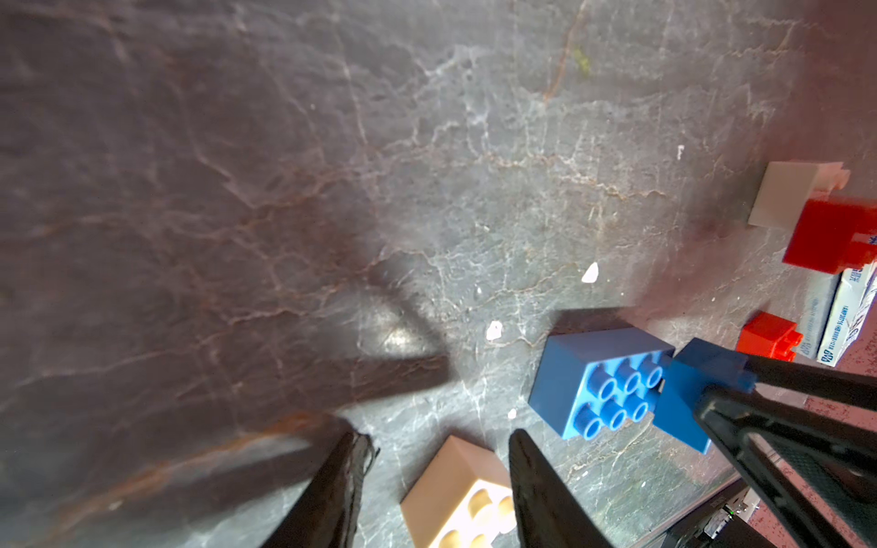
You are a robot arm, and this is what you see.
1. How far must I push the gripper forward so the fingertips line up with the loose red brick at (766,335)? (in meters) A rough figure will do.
Close to 0.12 m.
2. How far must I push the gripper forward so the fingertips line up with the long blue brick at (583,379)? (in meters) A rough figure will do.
Close to 0.02 m.
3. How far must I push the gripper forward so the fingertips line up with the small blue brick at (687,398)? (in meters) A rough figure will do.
Close to 0.03 m.
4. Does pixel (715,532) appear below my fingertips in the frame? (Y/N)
Y.
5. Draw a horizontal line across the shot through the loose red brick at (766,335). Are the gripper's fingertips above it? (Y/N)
N.
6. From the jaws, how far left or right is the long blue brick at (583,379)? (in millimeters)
I'd say 53 mm right.
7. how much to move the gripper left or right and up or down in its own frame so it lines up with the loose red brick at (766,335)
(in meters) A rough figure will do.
The gripper should go 0.24 m right and 0.05 m down.
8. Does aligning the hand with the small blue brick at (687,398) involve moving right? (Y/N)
Y
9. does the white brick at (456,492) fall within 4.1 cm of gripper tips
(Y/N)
Y
